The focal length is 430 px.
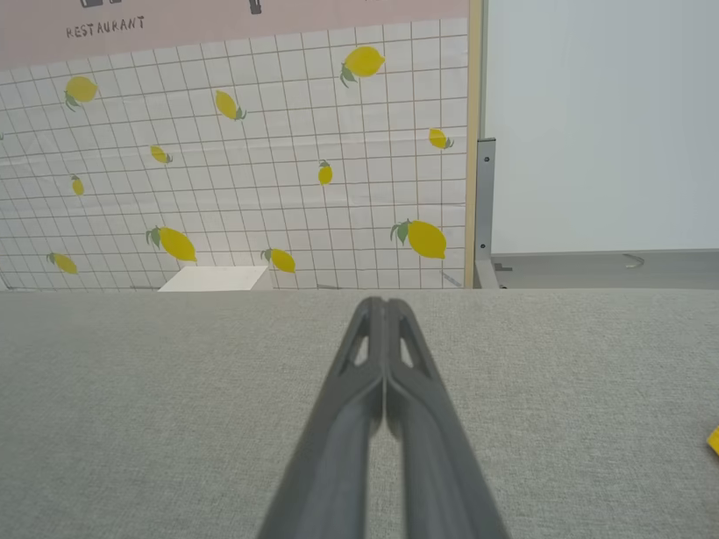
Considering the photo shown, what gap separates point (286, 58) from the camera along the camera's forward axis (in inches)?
31.73

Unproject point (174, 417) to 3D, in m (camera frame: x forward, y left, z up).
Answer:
(0.303, 0.128, -0.103)

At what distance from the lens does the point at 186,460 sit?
0.27 metres

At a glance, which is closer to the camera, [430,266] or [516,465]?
[516,465]

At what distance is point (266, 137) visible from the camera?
88.3 centimetres

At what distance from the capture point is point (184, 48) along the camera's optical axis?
82.4 cm

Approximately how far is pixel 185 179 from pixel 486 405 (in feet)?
2.83

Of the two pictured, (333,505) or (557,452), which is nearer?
(333,505)

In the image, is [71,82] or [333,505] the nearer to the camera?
[333,505]

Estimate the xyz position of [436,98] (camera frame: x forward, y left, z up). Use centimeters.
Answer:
(79.7, -14.3, 31.5)

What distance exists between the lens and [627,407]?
0.27 metres

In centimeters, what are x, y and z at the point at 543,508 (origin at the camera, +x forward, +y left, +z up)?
(21.7, -9.4, -12.2)

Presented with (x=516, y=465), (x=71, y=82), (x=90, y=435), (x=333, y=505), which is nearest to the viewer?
(x=333, y=505)

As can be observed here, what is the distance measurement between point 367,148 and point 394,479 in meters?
0.71

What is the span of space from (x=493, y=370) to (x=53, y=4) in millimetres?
1030

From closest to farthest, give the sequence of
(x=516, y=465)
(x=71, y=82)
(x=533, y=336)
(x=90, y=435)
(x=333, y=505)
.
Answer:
1. (x=333, y=505)
2. (x=516, y=465)
3. (x=90, y=435)
4. (x=533, y=336)
5. (x=71, y=82)

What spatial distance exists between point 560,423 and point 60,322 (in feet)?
1.56

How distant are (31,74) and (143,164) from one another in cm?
28.1

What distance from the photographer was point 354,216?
932 mm

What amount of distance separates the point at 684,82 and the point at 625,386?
2.955ft

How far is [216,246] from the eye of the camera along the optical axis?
1.02m

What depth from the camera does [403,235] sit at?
933mm

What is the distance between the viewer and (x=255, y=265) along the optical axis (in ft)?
3.38
